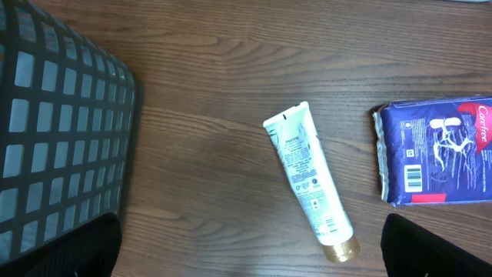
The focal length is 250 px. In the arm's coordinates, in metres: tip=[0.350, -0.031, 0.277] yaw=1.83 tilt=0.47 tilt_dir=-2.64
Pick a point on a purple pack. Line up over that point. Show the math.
Purple pack: pixel (434, 131)
Going straight down, the gripper lands at: (269, 161)
Error right in the picture ≈ 0.196 m
Error up in the picture ≈ 0.043 m
Picture right, in the arm's axes = (cos(yaw), sin(yaw)) = (cos(1.83), sin(1.83)) = (-0.256, 0.967)
Picture up, in the arm's axes = (-sin(yaw), cos(yaw)) = (-0.967, -0.256)
Move = error right * picture right + error up * picture up = 0.196 * (-0.256, 0.967) + 0.043 * (-0.967, -0.256) = (-0.092, 0.179) m
Goal = tip + move = (0.350, -0.031) + (-0.092, 0.179) = (0.258, 0.148) m
Length of the move = sqrt((-0.092)^2 + 0.179^2) = 0.201 m
Lined up before moving (within 0.02 m)? 0.201 >= 0.02, so no
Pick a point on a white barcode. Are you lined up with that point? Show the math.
White barcode: pixel (412, 168)
Going straight down, the gripper lands at: (269, 161)
Error right in the picture ≈ 0.173 m
Error up in the picture ≈ -0.001 m
Picture right, in the arm's axes = (cos(yaw), sin(yaw)) = (cos(1.83), sin(1.83)) = (-0.256, 0.967)
Picture up, in the arm's axes = (-sin(yaw), cos(yaw)) = (-0.967, -0.256)
Move = error right * picture right + error up * picture up = 0.173 * (-0.256, 0.967) + (-0.001) * (-0.967, -0.256) = (-0.043, 0.168) m
Goal = tip + move = (0.350, -0.031) + (-0.043, 0.168) = (0.307, 0.137) m
Length of the move = sqrt((-0.043)^2 + 0.168^2) = 0.173 m
Lined up (within 0.02 m)? 0.173 >= 0.02, so no
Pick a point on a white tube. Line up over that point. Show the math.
White tube: pixel (290, 129)
Going straight down, the gripper lands at: (269, 161)
Error right in the picture ≈ 0.030 m
Error up in the picture ≈ 0.047 m
Picture right, in the arm's axes = (cos(yaw), sin(yaw)) = (cos(1.83), sin(1.83)) = (-0.256, 0.967)
Picture up, in the arm's axes = (-sin(yaw), cos(yaw)) = (-0.967, -0.256)
Move = error right * picture right + error up * picture up = 0.030 * (-0.256, 0.967) + 0.047 * (-0.967, -0.256) = (-0.053, 0.017) m
Goal = tip + move = (0.350, -0.031) + (-0.053, 0.017) = (0.297, -0.014) m
Length of the move = sqrt((-0.053)^2 + 0.017^2) = 0.056 m
Lined up before moving (within 0.02 m)? 0.056 >= 0.02, so no
